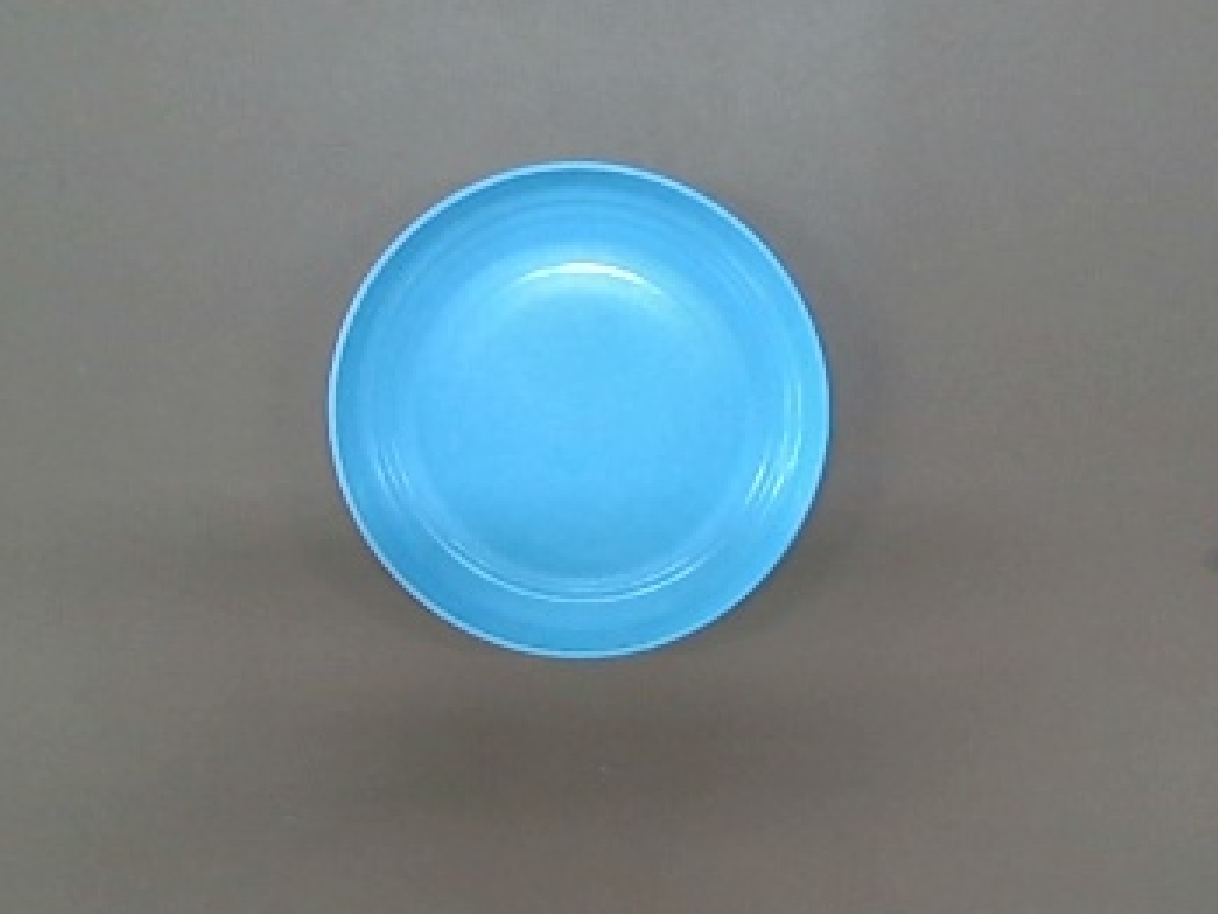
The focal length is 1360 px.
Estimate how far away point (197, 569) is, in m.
0.569
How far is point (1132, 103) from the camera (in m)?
0.542
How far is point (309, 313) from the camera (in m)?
0.550
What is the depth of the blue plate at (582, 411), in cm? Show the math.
Real size ≈ 19.7 cm
Edges: (403, 233), (757, 587)
Apparent size = √((757 − 403)² + (587 − 233)²) = 501 px
Distance = focal length × real size ÷ apparent size = 1360 × 19.7 ÷ 501 = 53.5 cm
